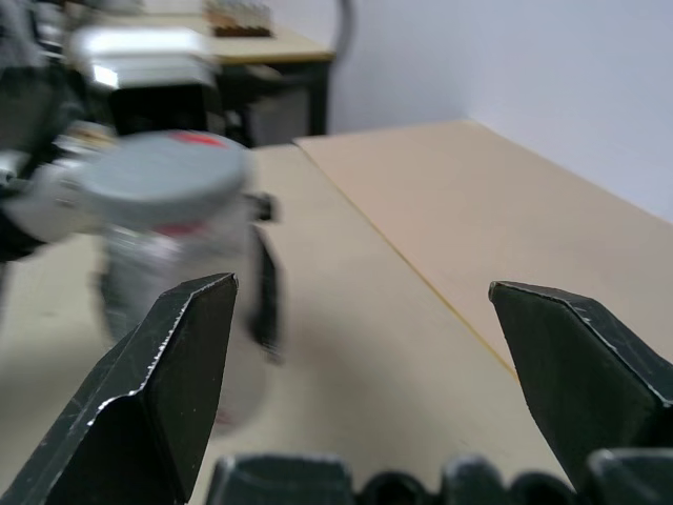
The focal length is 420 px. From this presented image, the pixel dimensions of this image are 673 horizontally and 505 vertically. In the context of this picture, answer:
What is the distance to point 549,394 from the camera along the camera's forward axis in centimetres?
7.9

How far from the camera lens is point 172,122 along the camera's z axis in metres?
0.168

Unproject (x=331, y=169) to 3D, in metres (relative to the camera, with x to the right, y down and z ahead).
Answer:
(0.003, -0.132, 0.667)

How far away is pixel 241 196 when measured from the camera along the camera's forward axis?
125mm

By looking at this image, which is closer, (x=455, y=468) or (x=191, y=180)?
(x=455, y=468)

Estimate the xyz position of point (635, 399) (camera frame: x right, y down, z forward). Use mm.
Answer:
(44, 21, 59)

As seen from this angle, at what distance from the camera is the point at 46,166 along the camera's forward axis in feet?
0.743

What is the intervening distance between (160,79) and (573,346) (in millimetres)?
156

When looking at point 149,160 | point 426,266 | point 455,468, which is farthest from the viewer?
point 426,266

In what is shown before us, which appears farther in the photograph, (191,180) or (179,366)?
(191,180)

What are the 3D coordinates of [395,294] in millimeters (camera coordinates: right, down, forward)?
(69, 44, 437)

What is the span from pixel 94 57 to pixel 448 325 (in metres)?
0.353

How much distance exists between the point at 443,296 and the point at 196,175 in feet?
1.187

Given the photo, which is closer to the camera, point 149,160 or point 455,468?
point 455,468

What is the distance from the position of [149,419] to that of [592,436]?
2.75 inches

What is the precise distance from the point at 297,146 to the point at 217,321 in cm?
69.0

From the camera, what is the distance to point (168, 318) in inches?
2.74

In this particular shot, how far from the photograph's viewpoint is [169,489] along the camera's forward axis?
66mm

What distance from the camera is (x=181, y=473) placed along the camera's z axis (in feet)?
0.216

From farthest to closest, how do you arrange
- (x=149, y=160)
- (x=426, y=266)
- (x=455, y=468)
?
(x=426, y=266), (x=149, y=160), (x=455, y=468)

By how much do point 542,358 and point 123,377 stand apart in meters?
0.075

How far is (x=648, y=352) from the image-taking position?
63mm

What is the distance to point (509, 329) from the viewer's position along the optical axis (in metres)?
0.095
